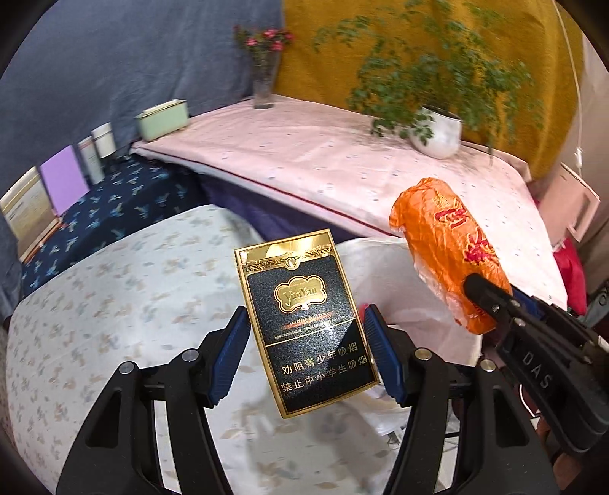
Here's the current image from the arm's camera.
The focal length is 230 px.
What is the depth value of point (468, 261), in centimetres? Use a full sentence.
Answer:
As far as I can tell, point (468, 261) is 13.3 cm from the camera.
Is point (290, 131) nearer than 45 cm to the camera or not? (Y/N)
Answer:
N
Tell me how far into the scene point (248, 150) sits, measured from the camera. Measure in centimetres. Use a full sentence.
Answer:
In this image, the depth of point (248, 150) is roughly 52.2 cm.
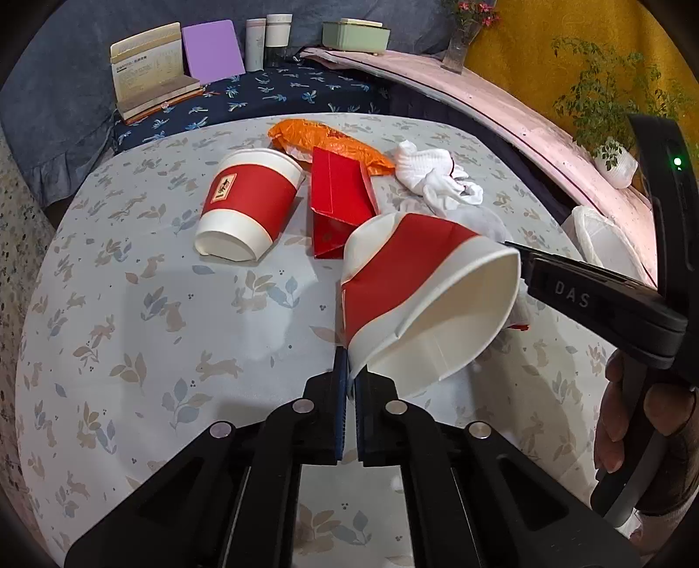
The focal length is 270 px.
What is the depth value of point (526, 363), in centimetres? Use a full sentence.
Answer:
As far as I can tell, point (526, 363) is 17.2 cm from the camera.
Is point (377, 276) nearer than 10 cm to the camera or not? (Y/N)
Answer:
N
Tell me how far into the scene point (385, 328) sits, measured from the camera. Measure in centimetres. Use a full sentence.
Answer:
In this image, the depth of point (385, 328) is roughly 10.2 cm.
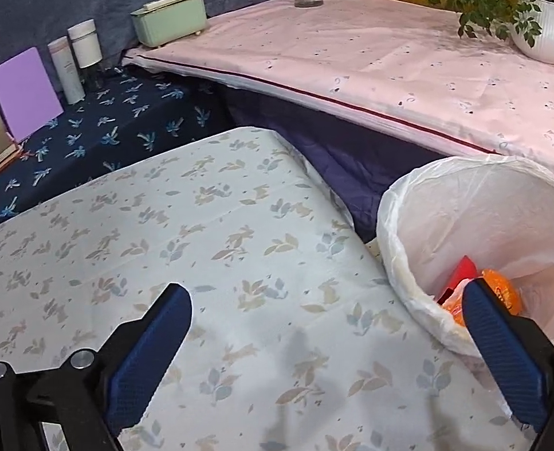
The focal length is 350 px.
What is the depth value of point (220, 122), in centimetres? Use a full sentence.
Answer:
As far as I can tell, point (220, 122) is 87.2 cm from the camera.
Is point (466, 389) nearer than 16 cm to the camera or not? (Y/N)
Answer:
N
Tell me how far into the scene point (553, 214) sits, measured from the camera. Measure in centimetres. Use a full sentence.
Answer:
In this image, the depth of point (553, 214) is roughly 32.3 cm.
